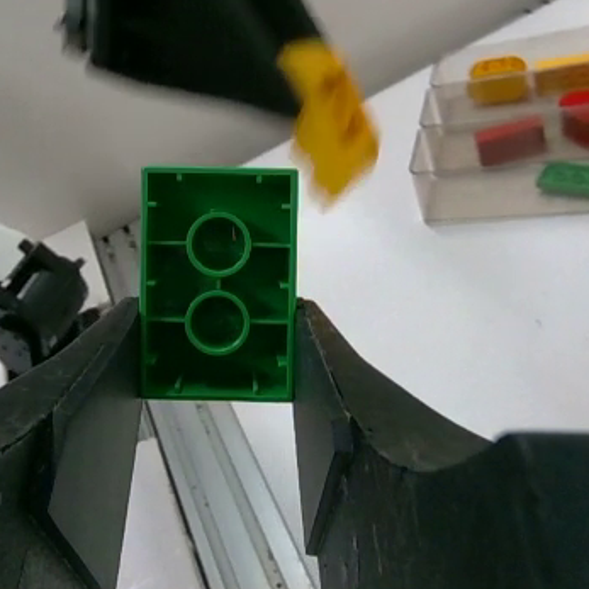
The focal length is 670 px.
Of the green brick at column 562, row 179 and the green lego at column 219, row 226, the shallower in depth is the green lego.
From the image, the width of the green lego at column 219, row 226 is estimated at 3.2 cm.
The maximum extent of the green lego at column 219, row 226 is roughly 4.9 cm.
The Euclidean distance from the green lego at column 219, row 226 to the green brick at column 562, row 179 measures 54.5 cm.
